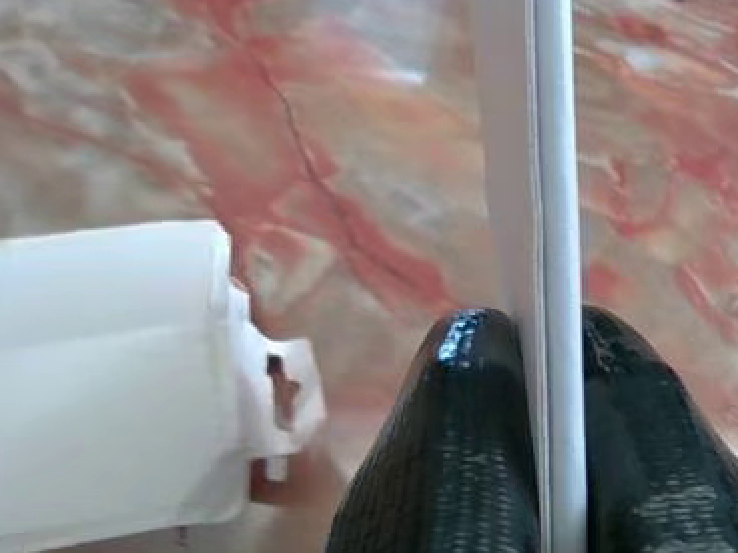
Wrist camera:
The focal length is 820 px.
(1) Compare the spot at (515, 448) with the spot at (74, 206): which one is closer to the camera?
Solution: The spot at (515, 448)
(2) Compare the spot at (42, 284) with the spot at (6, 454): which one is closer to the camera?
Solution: The spot at (6, 454)
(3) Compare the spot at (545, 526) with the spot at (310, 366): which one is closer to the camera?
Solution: The spot at (545, 526)
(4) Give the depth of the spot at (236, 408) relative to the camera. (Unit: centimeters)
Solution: 20cm
